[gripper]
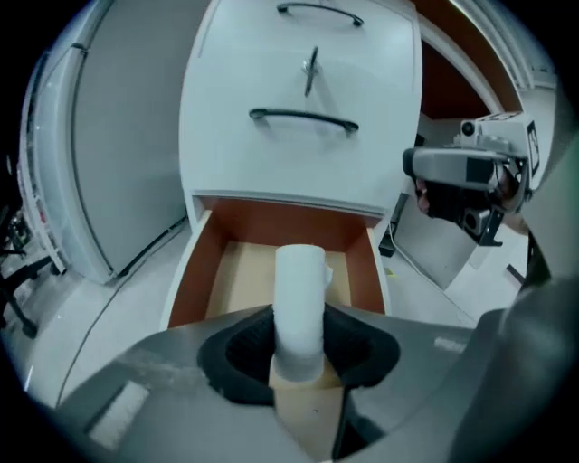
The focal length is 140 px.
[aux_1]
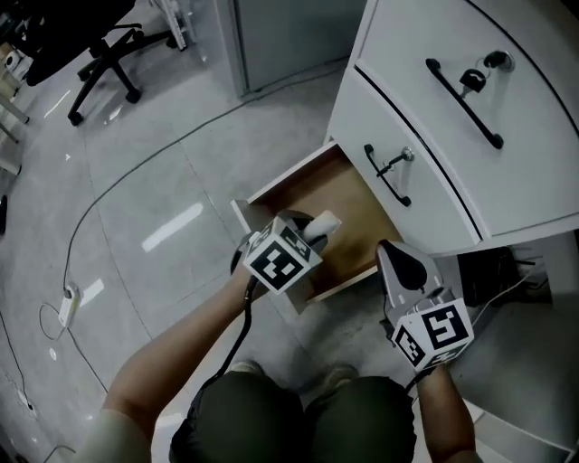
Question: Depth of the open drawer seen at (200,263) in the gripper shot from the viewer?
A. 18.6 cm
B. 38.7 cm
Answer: A

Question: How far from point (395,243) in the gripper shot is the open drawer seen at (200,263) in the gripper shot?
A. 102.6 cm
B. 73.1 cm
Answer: B

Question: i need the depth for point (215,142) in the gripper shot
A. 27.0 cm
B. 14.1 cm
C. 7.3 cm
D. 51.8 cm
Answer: B

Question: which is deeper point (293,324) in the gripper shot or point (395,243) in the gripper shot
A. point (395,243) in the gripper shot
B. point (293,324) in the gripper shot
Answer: A

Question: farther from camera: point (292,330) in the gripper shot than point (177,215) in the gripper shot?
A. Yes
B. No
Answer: B

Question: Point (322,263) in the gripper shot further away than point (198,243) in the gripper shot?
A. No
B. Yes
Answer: A

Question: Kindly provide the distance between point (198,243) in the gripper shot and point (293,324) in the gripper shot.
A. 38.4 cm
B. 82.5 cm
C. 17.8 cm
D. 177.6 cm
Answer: C

